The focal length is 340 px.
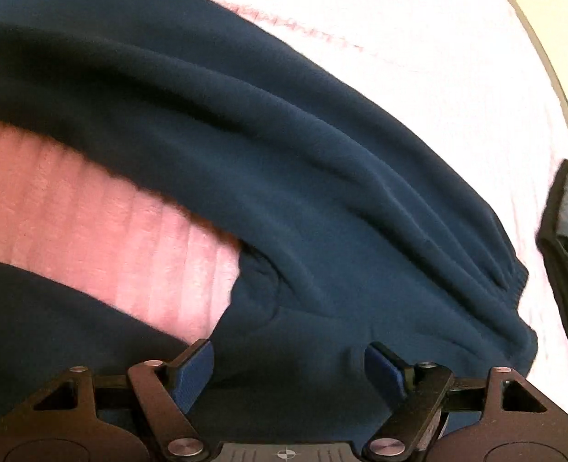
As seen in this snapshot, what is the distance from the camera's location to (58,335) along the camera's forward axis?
0.116m

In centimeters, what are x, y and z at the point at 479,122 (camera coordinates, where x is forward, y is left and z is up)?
(36.3, -24.0, 14.1)

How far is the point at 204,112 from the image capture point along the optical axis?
193 mm

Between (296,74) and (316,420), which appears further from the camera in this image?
(296,74)

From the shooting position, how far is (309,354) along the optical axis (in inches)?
6.09

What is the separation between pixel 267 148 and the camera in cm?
20.4

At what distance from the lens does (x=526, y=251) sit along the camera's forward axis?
32.9 centimetres

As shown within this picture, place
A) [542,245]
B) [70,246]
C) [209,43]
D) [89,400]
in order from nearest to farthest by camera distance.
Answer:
[89,400]
[70,246]
[209,43]
[542,245]

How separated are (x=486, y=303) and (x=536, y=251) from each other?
0.182 meters

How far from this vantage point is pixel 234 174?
19.3 cm

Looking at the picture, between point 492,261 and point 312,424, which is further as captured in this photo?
point 492,261

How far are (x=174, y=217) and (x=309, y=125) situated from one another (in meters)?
0.099

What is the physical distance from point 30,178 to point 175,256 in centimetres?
9.8

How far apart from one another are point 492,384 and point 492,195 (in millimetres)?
315

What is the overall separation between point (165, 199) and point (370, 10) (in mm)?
334

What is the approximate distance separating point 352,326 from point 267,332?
2.21 inches

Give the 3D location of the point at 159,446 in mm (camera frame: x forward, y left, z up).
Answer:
(54, 25, -41)

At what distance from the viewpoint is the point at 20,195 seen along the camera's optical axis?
14.8 cm

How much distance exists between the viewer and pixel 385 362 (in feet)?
0.356

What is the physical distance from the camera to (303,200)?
208 mm

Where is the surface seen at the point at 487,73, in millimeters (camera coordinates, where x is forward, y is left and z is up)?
(439, -320, 262)

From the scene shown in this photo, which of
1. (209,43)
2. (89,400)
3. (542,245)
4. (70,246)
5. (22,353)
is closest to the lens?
(89,400)

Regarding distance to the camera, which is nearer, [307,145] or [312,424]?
[312,424]
